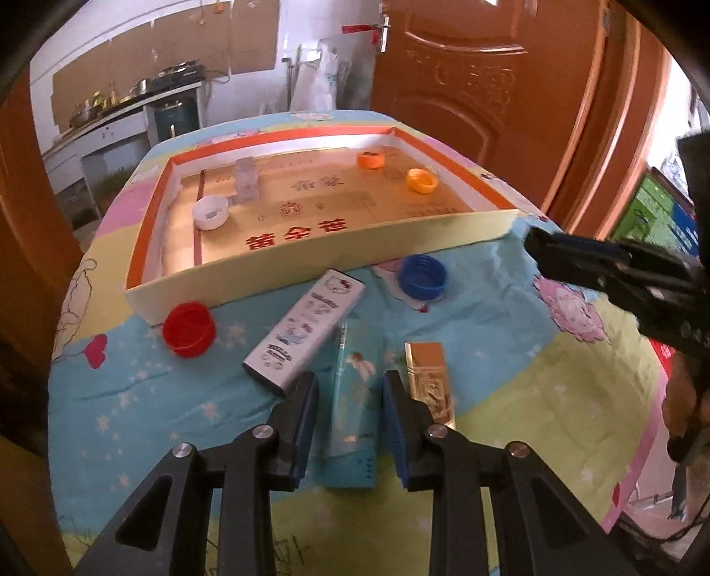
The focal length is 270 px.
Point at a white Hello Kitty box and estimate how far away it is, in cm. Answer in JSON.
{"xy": [289, 347], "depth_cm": 12.5}
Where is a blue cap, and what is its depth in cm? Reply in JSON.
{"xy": [422, 277], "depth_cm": 16.7}
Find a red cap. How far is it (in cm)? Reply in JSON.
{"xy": [188, 328], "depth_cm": 12.7}
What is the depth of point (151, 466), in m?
0.085
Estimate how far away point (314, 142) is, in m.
0.293
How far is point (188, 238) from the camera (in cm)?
17.6
